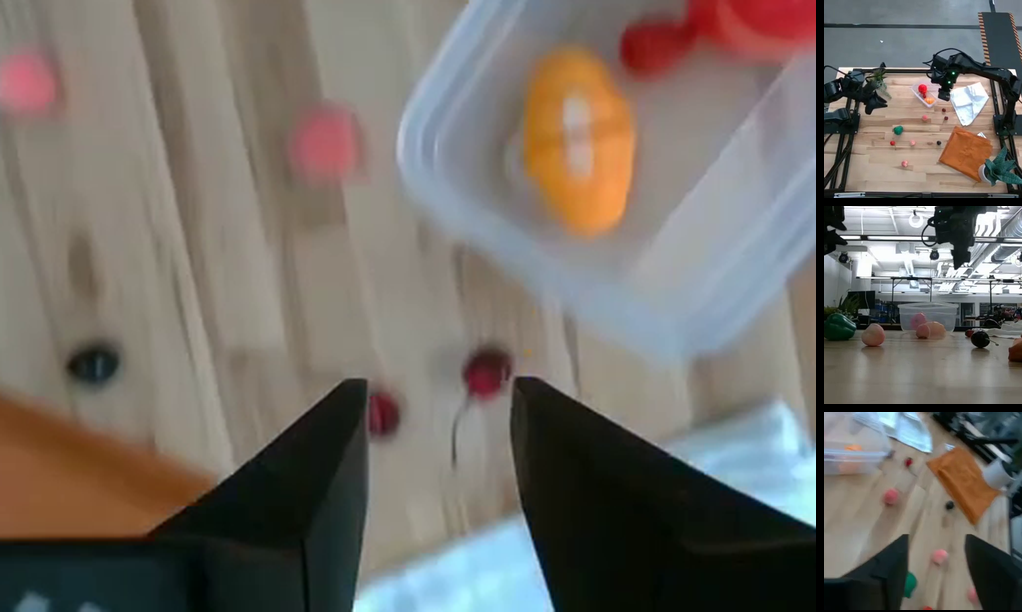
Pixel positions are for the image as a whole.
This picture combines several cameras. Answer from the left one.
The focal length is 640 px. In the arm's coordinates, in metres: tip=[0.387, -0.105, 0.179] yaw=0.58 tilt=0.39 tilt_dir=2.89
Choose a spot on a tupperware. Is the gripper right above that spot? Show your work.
Tupperware: at (670, 158)
Going straight down, the gripper lands at: (519, 309)
Offset right in the image ≈ 0.059 m
Offset up in the image ≈ 0.065 m
Image right, in the arm's axes = (cos(yaw), sin(yaw)) = (cos(0.58), sin(0.58)) = (0.836, 0.548)
Image up, in the arm's axes = (-sin(yaw), cos(yaw)) = (-0.548, 0.836)
Move = offset right · image right + offset up · image up = 0.059 · (0.836, 0.548) + 0.065 · (-0.548, 0.836) = (0.014, 0.087) m
Goal = tip + move = (0.387, -0.105) + (0.014, 0.087) = (0.401, -0.018) m
Length of the move = √(0.014² + 0.087²) = 0.088 m
Lined up (within 0.02 m)? 0.088 ≥ 0.02, so no
